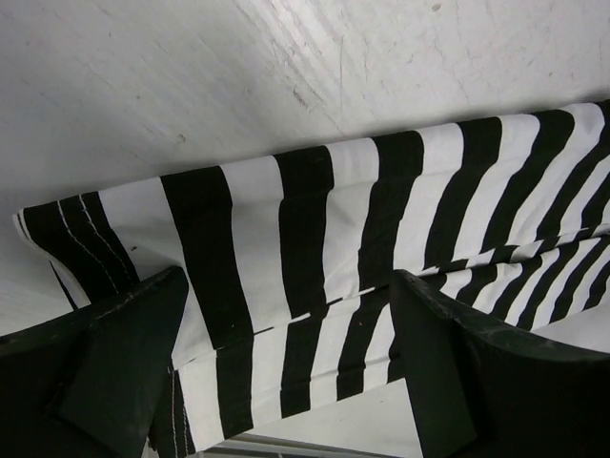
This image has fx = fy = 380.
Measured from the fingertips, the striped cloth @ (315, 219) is 0.025m away.
